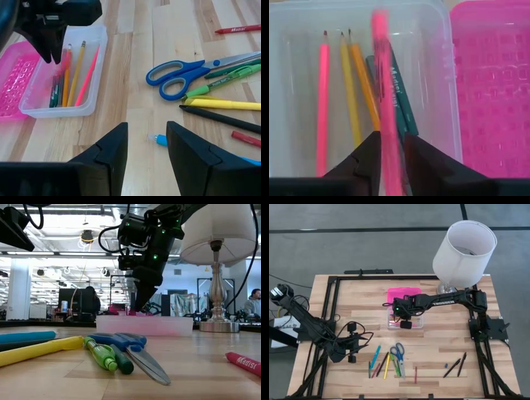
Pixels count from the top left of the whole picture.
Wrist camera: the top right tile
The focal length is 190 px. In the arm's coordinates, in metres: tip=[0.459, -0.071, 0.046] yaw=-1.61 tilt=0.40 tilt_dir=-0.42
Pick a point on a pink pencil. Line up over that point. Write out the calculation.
Pink pencil: pixel (322, 105)
Going straight down, the gripper lands at: (379, 129)
Error right in the picture ≈ -0.044 m
Error up in the picture ≈ 0.019 m
Picture right, in the arm's axes = (cos(yaw), sin(yaw)) = (cos(-1.61), sin(-1.61)) = (-0.039, -0.999)
Picture up, in the arm's axes = (-sin(yaw), cos(yaw)) = (0.999, -0.039)
Move = error right × picture right + error up × picture up = -0.044 × (-0.039, -0.999) + 0.019 × (0.999, -0.039) = (0.021, 0.043) m
Target = tip + move = (0.459, -0.071) + (0.021, 0.043) = (0.480, -0.028) m
Distance to move = √(0.021² + 0.043²) = 0.048 m
Lined up before moving (within 0.02 m)? 0.048 ≥ 0.02, so no
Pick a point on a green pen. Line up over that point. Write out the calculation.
Green pen: pixel (398, 93)
Going straight down, the gripper lands at: (379, 129)
Error right in the picture ≈ 0.016 m
Error up in the picture ≈ 0.030 m
Picture right, in the arm's axes = (cos(yaw), sin(yaw)) = (cos(-1.61), sin(-1.61)) = (-0.039, -0.999)
Picture up, in the arm's axes = (-sin(yaw), cos(yaw)) = (0.999, -0.039)
Move = error right × picture right + error up × picture up = 0.016 × (-0.039, -0.999) + 0.030 × (0.999, -0.039) = (0.029, -0.017) m
Target = tip + move = (0.459, -0.071) + (0.029, -0.017) = (0.488, -0.088) m
Distance to move = √(0.029² + (-0.017)²) = 0.034 m
Lined up before moving (within 0.02 m)? 0.034 ≥ 0.02, so no
